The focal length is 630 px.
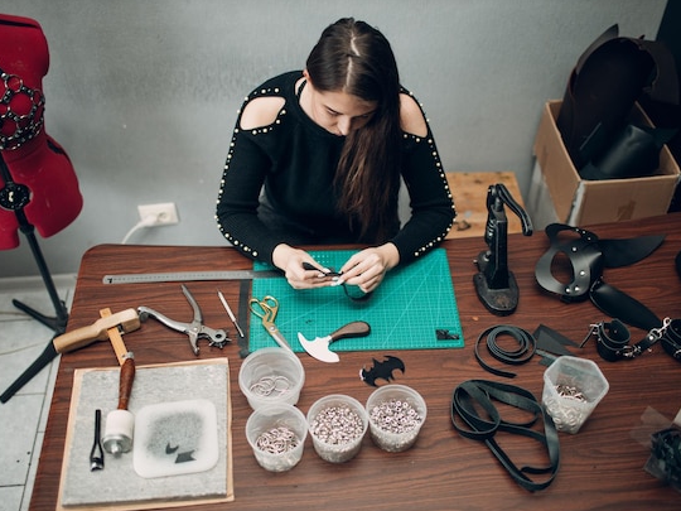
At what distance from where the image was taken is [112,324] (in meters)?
1.27

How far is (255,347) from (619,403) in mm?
705

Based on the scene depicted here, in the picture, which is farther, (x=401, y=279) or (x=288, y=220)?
(x=288, y=220)

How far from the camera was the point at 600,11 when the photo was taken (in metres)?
1.93

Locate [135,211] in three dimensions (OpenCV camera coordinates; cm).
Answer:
(-76, -16, 234)

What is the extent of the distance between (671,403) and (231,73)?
1518 millimetres

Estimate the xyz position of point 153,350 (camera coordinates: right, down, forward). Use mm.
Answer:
(-375, 189, 1265)

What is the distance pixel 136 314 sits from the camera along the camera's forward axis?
1.29 m

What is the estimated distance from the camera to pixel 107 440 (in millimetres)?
1089

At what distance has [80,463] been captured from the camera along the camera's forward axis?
1083mm

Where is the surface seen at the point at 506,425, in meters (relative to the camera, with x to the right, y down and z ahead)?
(0.30, 0.31, 1.14)

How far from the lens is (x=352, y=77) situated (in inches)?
49.4

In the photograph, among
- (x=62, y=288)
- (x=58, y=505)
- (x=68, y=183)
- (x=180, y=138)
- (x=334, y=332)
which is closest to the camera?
(x=58, y=505)

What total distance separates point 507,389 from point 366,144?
2.02 ft

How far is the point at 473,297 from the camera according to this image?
1379 millimetres

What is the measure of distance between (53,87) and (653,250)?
5.80 ft

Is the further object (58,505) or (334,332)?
(334,332)

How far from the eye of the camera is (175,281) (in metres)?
1.39

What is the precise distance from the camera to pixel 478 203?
2.14 meters

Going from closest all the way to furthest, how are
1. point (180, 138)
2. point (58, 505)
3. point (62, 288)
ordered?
point (58, 505) < point (180, 138) < point (62, 288)

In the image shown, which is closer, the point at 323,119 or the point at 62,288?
the point at 323,119

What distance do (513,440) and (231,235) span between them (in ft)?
2.49

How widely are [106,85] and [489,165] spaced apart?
4.39 feet
